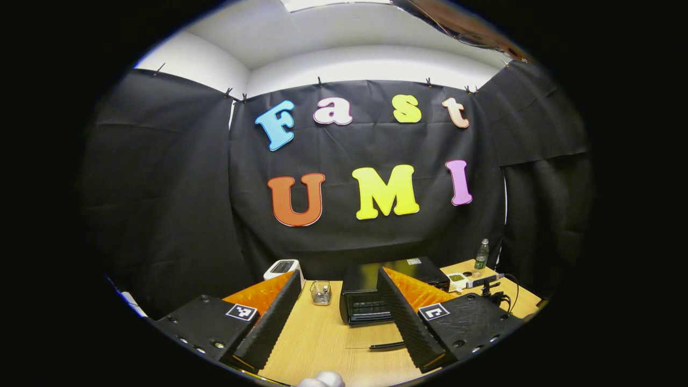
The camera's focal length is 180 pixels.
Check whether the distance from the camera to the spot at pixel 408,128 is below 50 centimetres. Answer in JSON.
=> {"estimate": false}
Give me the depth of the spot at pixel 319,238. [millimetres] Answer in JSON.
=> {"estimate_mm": 797}
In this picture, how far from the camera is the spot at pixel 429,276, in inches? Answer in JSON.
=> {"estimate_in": 16.1}
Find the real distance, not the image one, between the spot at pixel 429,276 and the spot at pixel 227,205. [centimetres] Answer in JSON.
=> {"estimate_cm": 92.4}
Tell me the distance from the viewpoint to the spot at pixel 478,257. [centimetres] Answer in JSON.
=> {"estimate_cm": 50.2}
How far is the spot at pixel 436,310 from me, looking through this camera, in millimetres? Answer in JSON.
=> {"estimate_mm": 60}
